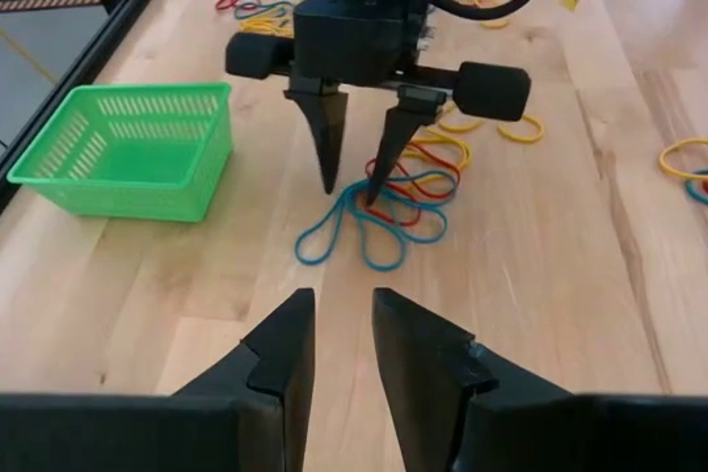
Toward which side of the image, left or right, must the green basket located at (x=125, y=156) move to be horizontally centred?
right
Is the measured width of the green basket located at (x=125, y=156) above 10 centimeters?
Yes.
